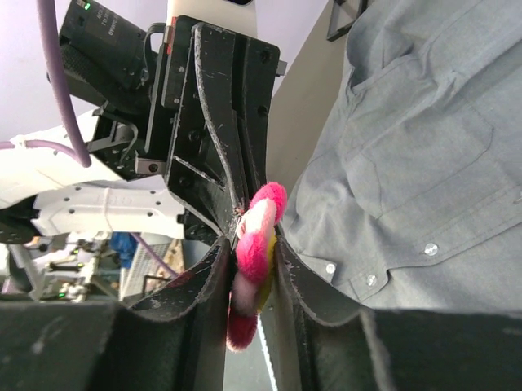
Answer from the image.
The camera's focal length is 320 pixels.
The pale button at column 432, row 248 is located 22cm from the end effector's fingertips.
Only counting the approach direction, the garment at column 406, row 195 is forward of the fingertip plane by 13cm.
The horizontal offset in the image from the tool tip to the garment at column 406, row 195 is 15cm right.
